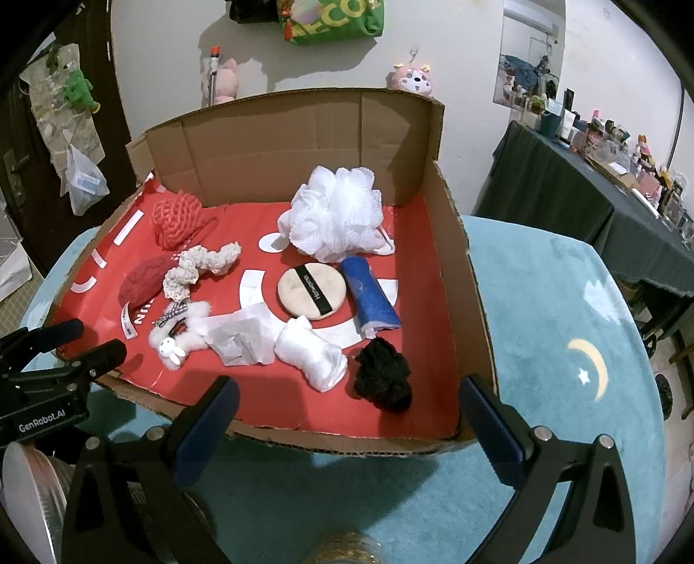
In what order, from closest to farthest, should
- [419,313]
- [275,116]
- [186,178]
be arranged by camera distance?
[419,313] < [275,116] < [186,178]

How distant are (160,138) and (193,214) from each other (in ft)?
0.413

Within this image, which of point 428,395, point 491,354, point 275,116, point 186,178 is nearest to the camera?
point 491,354

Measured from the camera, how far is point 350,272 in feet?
0.708

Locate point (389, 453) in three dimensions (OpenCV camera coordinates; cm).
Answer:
(1.9, 7.0, 10.8)

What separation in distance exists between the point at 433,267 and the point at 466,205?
3.688ft

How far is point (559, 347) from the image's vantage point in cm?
18.4

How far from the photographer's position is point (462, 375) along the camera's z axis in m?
0.135

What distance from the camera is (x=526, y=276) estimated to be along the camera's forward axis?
237mm

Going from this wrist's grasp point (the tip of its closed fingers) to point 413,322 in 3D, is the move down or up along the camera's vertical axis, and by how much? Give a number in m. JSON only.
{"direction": "up", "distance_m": 0.020}

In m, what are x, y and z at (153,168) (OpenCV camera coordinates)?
(-0.264, -0.180, 0.255)

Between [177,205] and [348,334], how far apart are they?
23.3 centimetres

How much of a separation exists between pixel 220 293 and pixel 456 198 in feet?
3.859

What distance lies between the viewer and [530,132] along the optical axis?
2.059 ft

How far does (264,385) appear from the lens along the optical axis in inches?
6.61

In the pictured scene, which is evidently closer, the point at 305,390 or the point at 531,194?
the point at 305,390

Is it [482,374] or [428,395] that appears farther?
[428,395]

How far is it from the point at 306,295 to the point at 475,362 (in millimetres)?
131

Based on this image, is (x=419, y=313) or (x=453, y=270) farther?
(x=419, y=313)

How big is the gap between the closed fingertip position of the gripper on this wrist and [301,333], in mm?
54

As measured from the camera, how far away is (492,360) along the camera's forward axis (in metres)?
0.102

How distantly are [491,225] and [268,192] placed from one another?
0.923 feet

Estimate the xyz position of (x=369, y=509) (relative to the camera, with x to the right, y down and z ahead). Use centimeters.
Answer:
(1.3, 12.4, 12.2)

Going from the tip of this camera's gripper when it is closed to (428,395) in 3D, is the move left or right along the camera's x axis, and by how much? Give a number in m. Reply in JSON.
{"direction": "right", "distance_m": 0.050}

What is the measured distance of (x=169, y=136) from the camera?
8.96 inches

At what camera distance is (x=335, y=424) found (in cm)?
15.3

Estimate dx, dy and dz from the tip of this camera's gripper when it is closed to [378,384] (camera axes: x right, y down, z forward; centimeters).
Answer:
(1.5, 1.0, 1.3)
